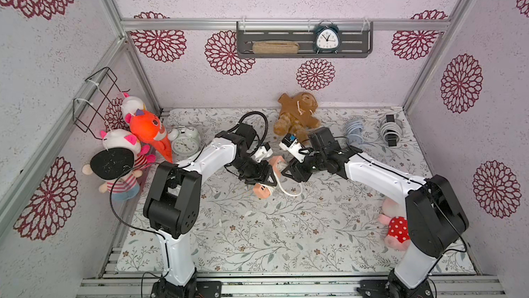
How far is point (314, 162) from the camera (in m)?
0.77
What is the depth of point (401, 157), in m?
1.07
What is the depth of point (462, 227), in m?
0.49
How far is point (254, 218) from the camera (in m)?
0.91
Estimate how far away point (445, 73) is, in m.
1.02
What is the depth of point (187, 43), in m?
1.02
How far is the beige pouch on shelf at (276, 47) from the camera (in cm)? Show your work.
Physical size ≈ 16.4 cm
Edge pixels: (252, 47), (299, 47)
Apparent size = 299 - 252 = 47 px
Focal length ≈ 260 px
Distance = focal length · physical size / apparent size = 260 · 16.4 / 47 = 90.7 cm
